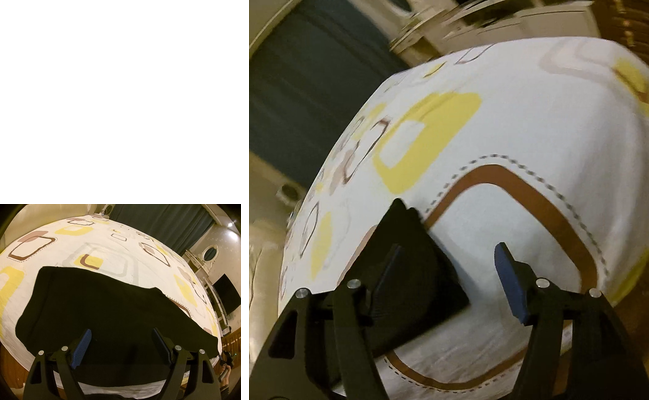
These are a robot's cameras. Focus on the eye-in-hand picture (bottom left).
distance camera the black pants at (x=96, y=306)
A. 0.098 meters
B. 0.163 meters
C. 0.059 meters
B
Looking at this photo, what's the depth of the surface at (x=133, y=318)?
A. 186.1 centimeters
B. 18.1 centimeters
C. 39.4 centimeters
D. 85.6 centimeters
B
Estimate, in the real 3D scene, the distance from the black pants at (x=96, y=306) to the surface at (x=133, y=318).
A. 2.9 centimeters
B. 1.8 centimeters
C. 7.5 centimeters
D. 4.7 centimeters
C
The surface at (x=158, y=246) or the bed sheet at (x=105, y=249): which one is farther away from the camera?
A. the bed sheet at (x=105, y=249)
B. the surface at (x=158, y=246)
B
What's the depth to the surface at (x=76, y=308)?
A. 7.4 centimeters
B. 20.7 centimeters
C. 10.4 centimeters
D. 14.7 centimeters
D
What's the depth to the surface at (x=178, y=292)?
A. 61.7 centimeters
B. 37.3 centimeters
B
